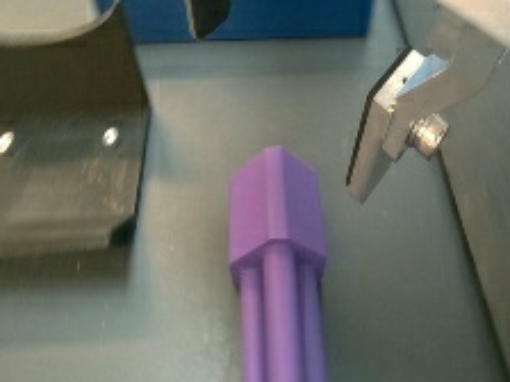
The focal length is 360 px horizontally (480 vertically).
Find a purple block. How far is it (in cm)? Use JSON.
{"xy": [278, 237], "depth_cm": 16.9}
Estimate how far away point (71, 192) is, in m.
0.234
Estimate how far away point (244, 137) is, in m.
0.259
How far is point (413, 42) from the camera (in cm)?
28.6
